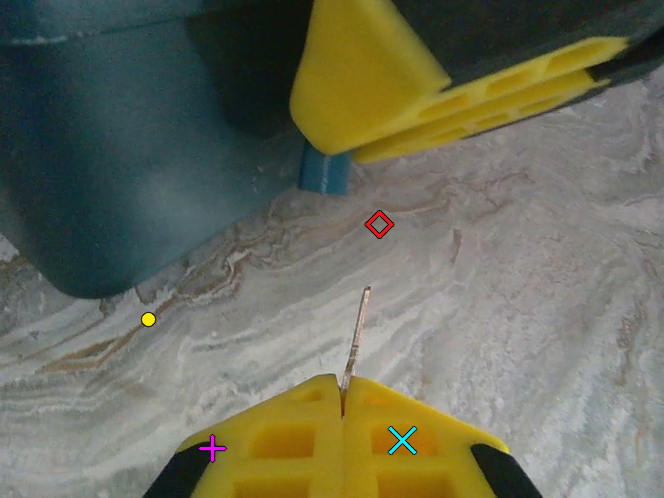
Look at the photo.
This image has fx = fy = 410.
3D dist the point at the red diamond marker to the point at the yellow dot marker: 11.1cm
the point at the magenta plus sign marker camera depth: 6.3cm
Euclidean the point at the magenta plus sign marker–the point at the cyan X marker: 3.2cm
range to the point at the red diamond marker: 19.9cm
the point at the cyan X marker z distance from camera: 7.2cm
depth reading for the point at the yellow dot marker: 13.5cm
